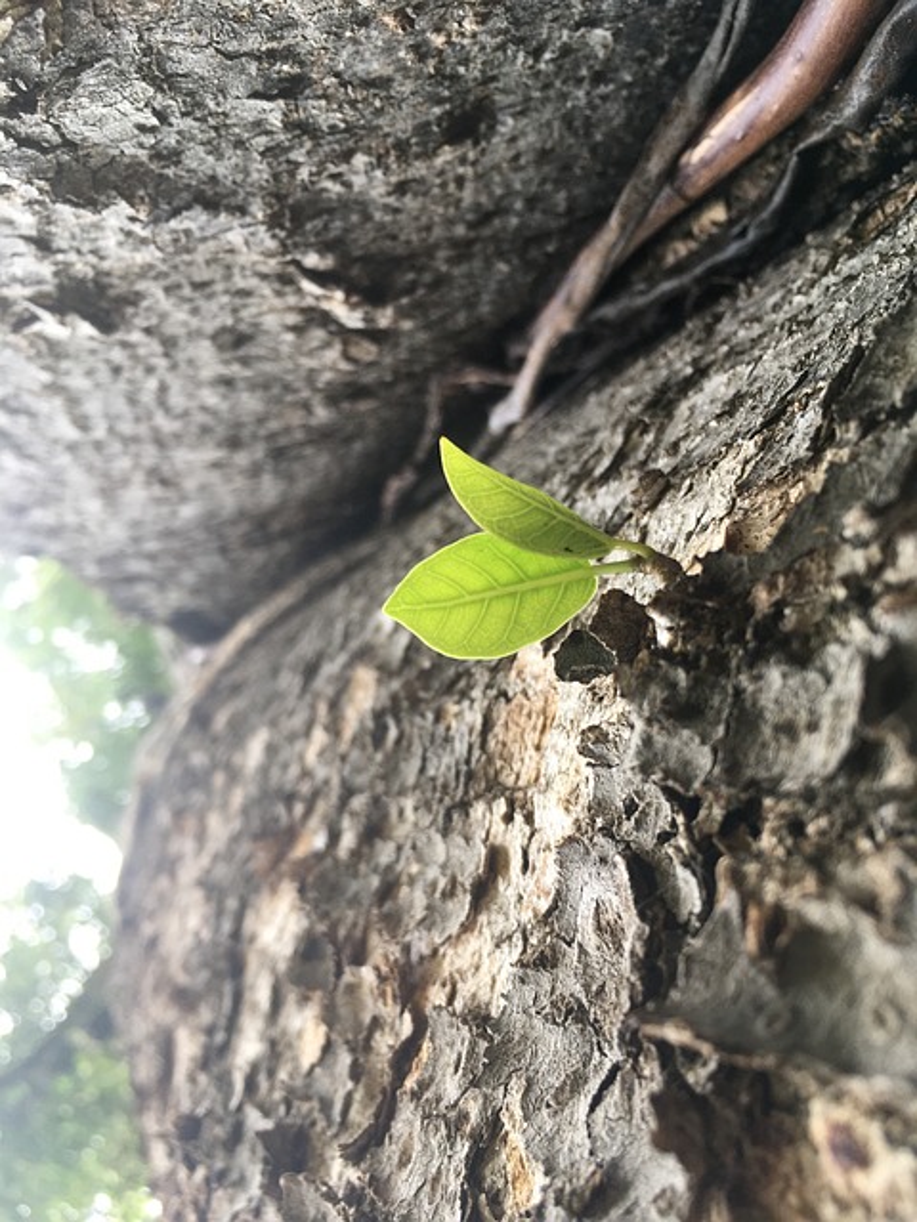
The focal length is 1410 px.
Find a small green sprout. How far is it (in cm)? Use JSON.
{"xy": [509, 568], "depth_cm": 25.0}
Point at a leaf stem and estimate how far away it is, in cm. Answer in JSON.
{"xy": [639, 560], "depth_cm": 25.5}
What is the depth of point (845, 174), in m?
0.330
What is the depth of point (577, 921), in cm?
26.2
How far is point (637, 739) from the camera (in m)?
0.253
